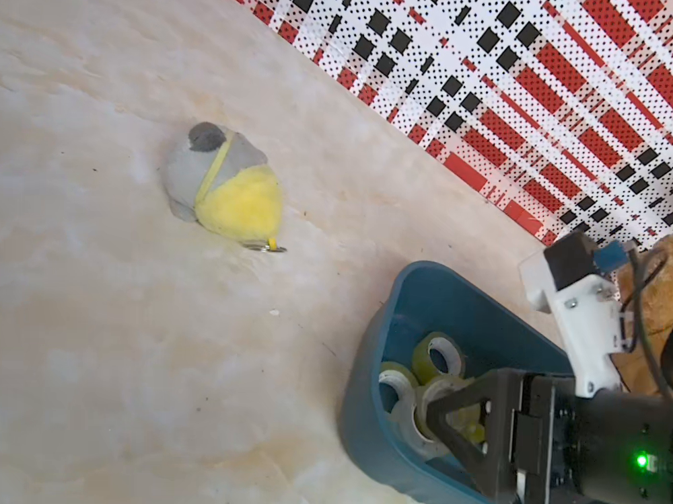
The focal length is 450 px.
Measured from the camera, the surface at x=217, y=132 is 0.330 meters away.
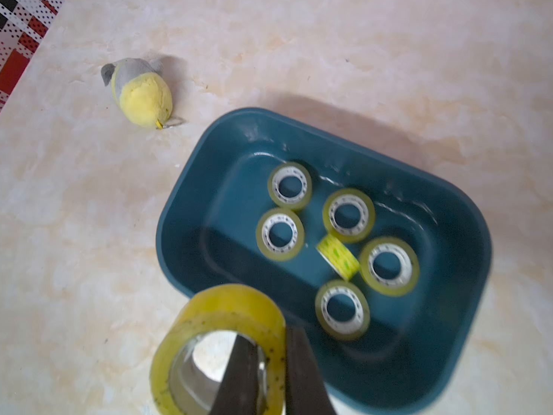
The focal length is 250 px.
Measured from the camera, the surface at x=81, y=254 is 0.299 meters away.
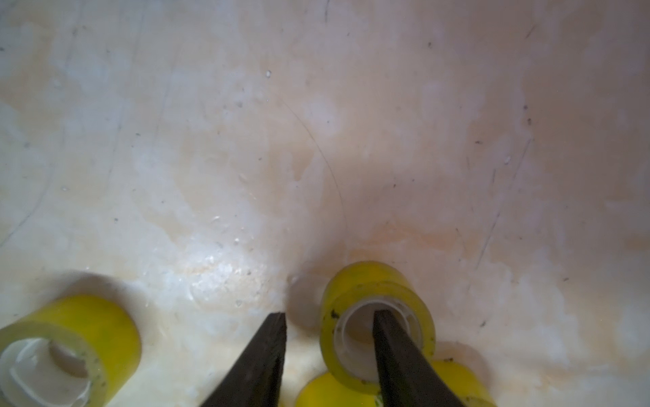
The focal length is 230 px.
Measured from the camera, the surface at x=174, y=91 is 0.092 meters away.
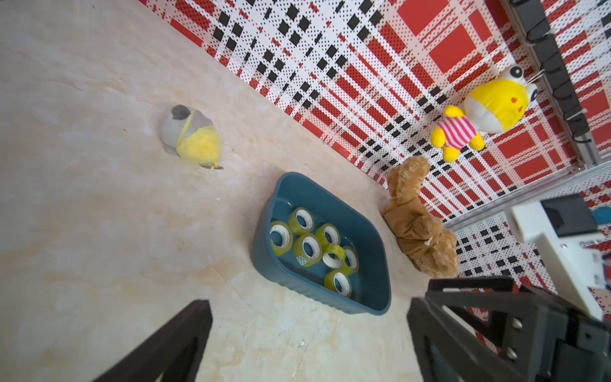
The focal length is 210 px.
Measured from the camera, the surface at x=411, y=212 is 0.551 meters away.
